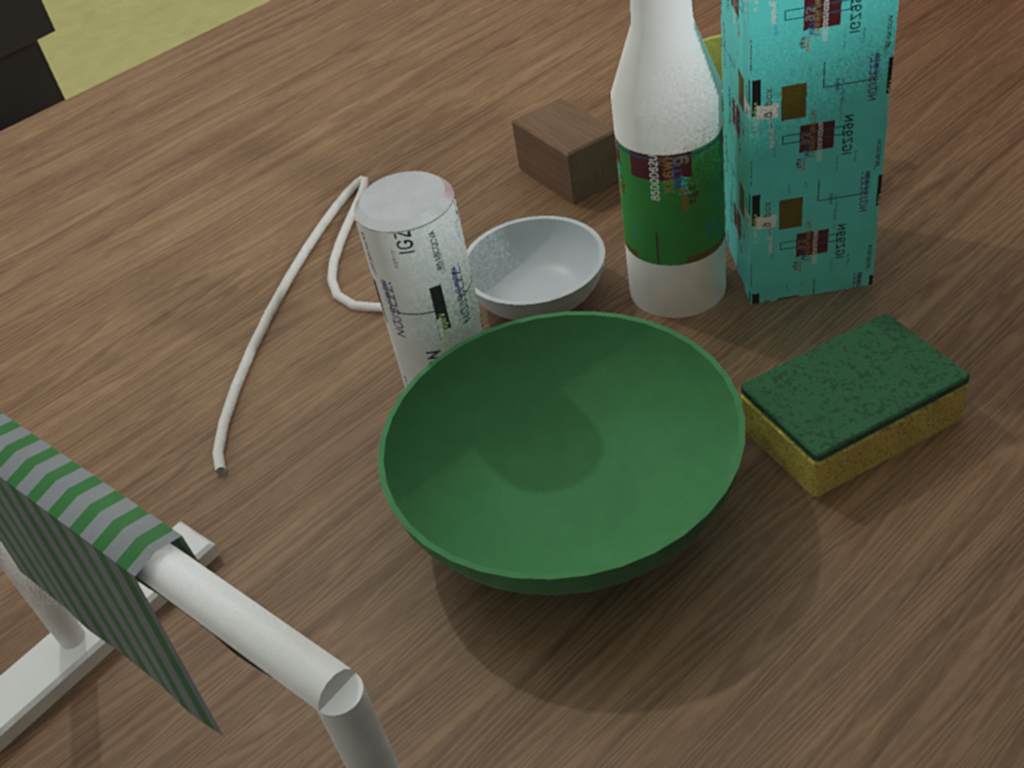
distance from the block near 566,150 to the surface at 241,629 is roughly 20.8 in
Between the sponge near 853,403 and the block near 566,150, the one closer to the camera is the sponge.
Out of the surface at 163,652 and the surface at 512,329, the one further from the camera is the surface at 512,329.
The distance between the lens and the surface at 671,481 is 22.2 in.
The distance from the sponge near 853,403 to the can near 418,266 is 9.1 in.
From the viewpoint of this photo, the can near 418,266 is 22.2 in away.
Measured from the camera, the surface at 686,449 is 22.4 in away.
